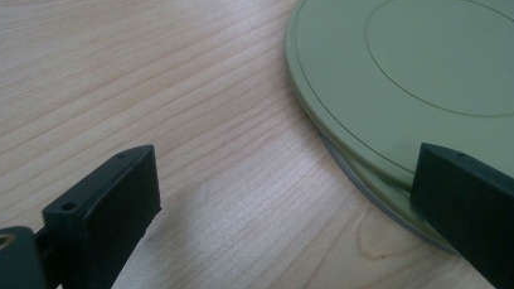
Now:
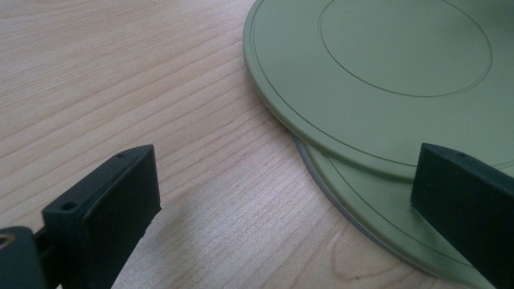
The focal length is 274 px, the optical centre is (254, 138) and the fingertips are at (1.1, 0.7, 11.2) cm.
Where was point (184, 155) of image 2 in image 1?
[207, 140]
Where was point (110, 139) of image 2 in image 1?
[132, 124]
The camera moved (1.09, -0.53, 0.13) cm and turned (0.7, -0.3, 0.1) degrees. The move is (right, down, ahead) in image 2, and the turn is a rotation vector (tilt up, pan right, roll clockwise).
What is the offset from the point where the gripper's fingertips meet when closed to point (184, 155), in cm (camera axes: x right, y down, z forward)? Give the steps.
In image 1: (207, 140)
Lens distortion: small
Without the rotation = (207, 140) rotated by (-0.7, 0.3, -0.1) degrees = (208, 143)
Parallax in x = 208 - 184 = 24 px
Pixels from centre = 208 - 254 = -46 px
Depth = (focal length * move right - pixels from centre * move ahead) / parallax = (274 * 1.09 - (-46) * 0.13) / 24 = (298.66 - (-5.98)) / 24 = 304.64 / 24 = 12.7 cm
Right of the camera = (x - centre x) * depth / focal length = (184 - 254) * 12.7 / 274 = -3.2 cm
Down from the camera = (y - centre y) * depth / focal length = (155 - 138) * 12.7 / 274 = 0.8 cm
From the fingertips = (right, down, depth) - fingertips = (-3.2, 0.8, 12.7) - (1.1, 0.7, 11.2) = (-4.3, 0.1, 1.5) cm
Would closing now pinch that exact spot? maybe
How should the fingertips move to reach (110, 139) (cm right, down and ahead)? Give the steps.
In image 1: (132, 124)
Lens distortion: small
Without the rotation = (132, 124) rotated by (-0.7, 0.3, -0.1) degrees = (134, 128)
Parallax in x = 134 - 110 = 24 px
Pixels from centre = 134 - 254 = -120 px
Depth = (focal length * move right - pixels from centre * move ahead) / parallax = (274 * 1.09 - (-120) * 0.13) / 24 = (298.66 - (-15.6)) / 24 = 314.26 / 24 = 13.1 cm
Right of the camera = (x - centre x) * depth / focal length = (110 - 254) * 13.1 / 274 = -6.9 cm
Down from the camera = (y - centre y) * depth / focal length = (139 - 138) * 13.1 / 274 = 0.0 cm
From the fingertips = (right, down, depth) - fingertips = (-6.9, 0.0, 13.1) - (1.1, 0.7, 11.2) = (-8.0, -0.7, 1.9) cm
Would closing now pinch that exact spot? no
